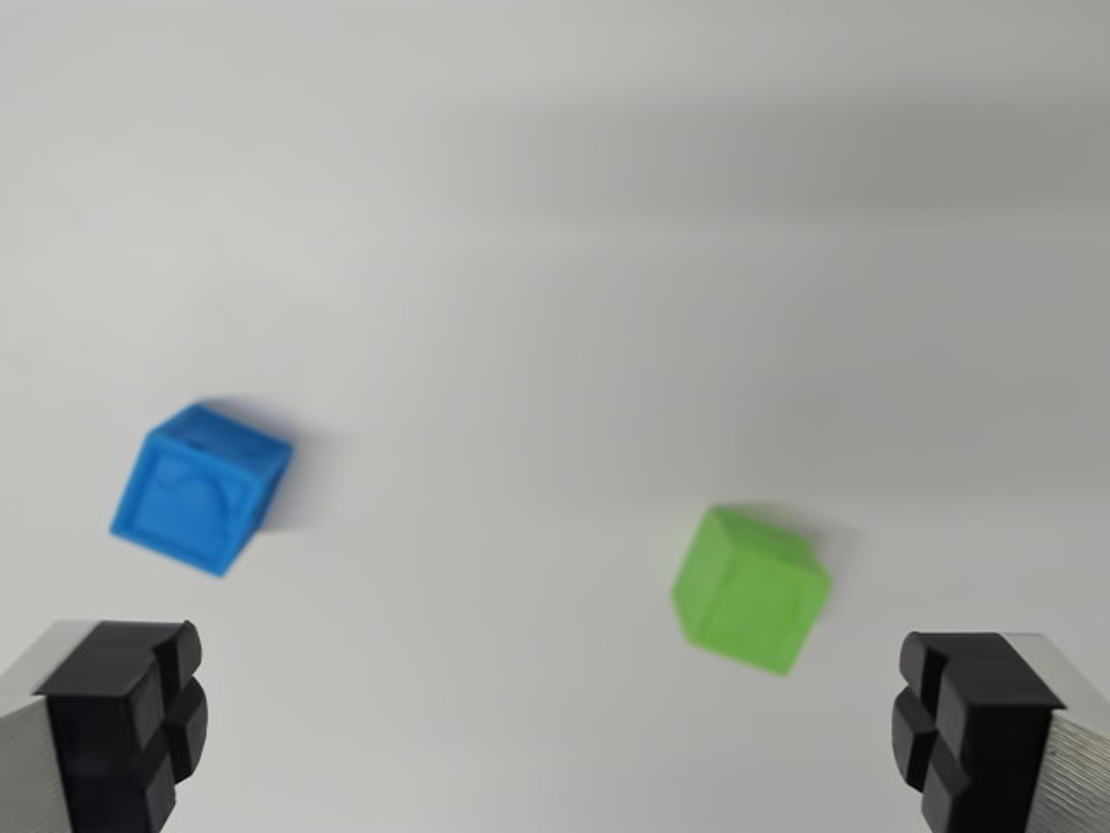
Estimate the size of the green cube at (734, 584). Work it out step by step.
Physical size: about 7.0 cm
Edge pixels: (685, 564), (814, 618)
Size in pixels = sqrt((814 - 685)^2 + (618 - 564)^2) = 140 px
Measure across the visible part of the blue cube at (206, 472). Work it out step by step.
Physical size: about 7.0 cm
Edge pixels: (171, 556), (230, 419)
Size in pixels = sqrt((230 - 171)^2 + (556 - 419)^2) = 149 px
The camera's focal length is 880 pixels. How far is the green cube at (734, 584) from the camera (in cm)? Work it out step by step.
Depth = focal length * physical size / size in pixels = 880 * 7.0 / 140 = 44.0 cm
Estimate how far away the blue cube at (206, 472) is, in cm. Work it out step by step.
Depth = focal length * physical size / size in pixels = 880 * 7.0 / 149 = 41.3 cm
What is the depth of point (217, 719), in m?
0.484
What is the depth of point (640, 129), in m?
0.411
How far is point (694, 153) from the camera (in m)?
0.415
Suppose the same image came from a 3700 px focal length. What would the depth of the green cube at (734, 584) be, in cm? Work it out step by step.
Depth = focal length * physical size / size in pixels = 3700 * 7.0 / 140 = 185.0 cm
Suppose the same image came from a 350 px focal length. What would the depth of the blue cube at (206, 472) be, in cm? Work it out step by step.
Depth = focal length * physical size / size in pixels = 350 * 7.0 / 149 = 16.4 cm
